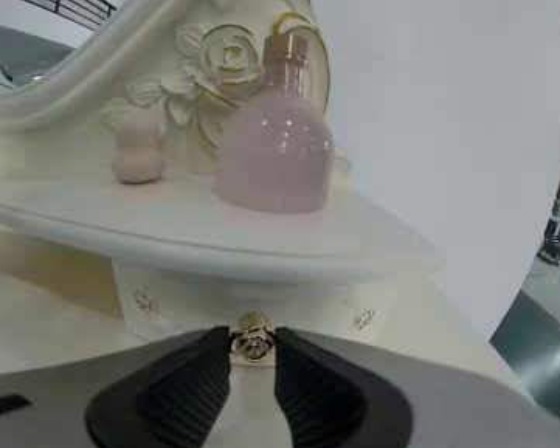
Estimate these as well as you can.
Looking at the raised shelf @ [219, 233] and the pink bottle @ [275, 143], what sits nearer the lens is the raised shelf.
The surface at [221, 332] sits ten centimetres from the camera.
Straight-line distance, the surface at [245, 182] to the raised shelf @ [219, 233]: five centimetres.
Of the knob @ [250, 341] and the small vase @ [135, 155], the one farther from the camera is the small vase.
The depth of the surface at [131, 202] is twelve centimetres.
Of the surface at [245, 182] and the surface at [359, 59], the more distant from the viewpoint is the surface at [359, 59].
